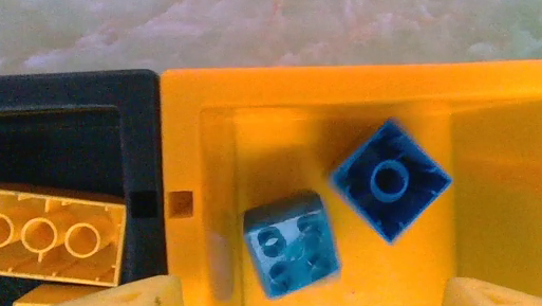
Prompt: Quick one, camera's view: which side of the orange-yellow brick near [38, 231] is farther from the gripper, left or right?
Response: Left.

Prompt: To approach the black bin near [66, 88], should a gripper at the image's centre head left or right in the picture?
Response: Left.

